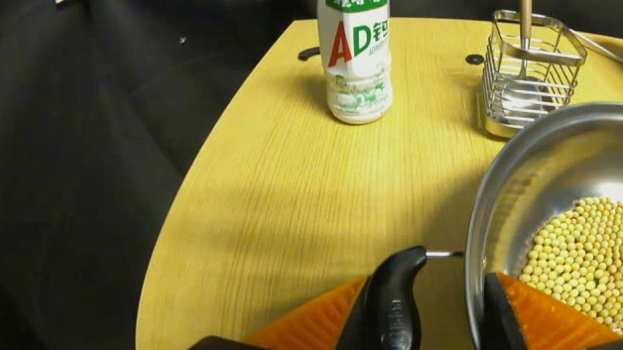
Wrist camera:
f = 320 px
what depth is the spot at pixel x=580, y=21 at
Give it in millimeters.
419 millimeters

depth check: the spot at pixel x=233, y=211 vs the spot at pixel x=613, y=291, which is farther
The spot at pixel x=233, y=211

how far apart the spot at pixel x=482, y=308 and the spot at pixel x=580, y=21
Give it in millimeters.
730 millimeters

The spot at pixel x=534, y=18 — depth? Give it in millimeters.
215 millimeters

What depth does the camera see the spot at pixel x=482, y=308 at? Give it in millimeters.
106 millimeters

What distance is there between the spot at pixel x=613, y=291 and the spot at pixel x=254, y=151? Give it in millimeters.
305 millimeters

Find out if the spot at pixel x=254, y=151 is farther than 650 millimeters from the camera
No

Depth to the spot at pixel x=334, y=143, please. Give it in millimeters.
274 millimeters

